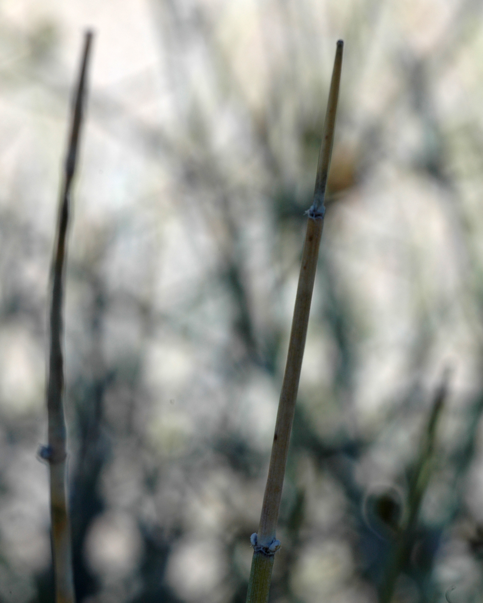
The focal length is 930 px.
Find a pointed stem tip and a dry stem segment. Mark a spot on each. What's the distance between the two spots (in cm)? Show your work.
Pointed stem tip: pixel (328, 137), depth ≈ 10.2 cm
Dry stem segment: pixel (291, 382), depth ≈ 10.3 cm
Gap in the image plane ≈ 2.7 cm
Depth gap = 10.3 − 10.2 = 0.1 cm
Distance = √(gap in the image plane² + depth gap²) = √(2.7² + 0.1²) = 2.7 cm
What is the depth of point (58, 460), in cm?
12.4
